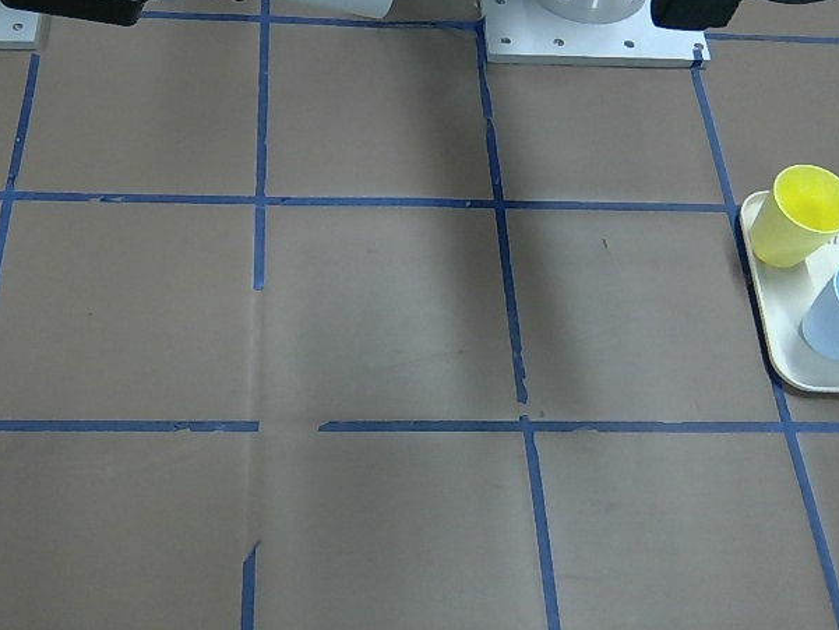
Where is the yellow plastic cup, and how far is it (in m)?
(804, 208), 0.945 m
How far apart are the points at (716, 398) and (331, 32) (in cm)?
55.9
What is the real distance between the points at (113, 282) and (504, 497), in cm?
40.7
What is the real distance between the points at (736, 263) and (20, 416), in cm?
68.9
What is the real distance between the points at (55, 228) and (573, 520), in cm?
54.9
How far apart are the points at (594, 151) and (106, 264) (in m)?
0.51
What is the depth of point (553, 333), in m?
0.91
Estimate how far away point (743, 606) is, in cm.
79.5
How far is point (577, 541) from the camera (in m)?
0.81
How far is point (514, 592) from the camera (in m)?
0.79
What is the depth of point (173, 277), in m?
0.92
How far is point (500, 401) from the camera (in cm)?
87.4
